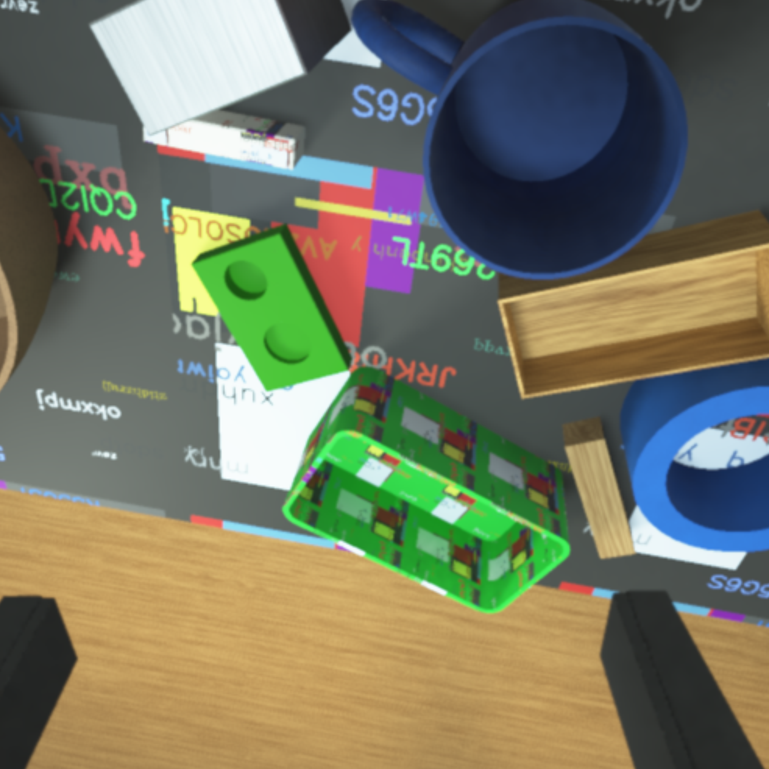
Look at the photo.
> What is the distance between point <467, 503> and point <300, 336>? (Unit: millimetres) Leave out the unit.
150
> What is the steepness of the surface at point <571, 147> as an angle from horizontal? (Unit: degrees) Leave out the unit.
0
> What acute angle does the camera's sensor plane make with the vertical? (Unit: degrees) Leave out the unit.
54
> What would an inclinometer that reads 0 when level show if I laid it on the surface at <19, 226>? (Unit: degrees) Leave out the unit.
77
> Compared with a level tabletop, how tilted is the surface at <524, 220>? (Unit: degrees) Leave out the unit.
87
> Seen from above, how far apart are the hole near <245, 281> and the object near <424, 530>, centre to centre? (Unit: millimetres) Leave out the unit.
153
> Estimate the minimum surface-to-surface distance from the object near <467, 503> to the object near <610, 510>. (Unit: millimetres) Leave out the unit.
9
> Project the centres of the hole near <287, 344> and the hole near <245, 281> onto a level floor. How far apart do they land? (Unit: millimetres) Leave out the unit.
39
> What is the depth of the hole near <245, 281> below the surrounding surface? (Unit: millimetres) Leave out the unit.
9
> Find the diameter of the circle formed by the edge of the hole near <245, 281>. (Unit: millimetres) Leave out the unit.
22
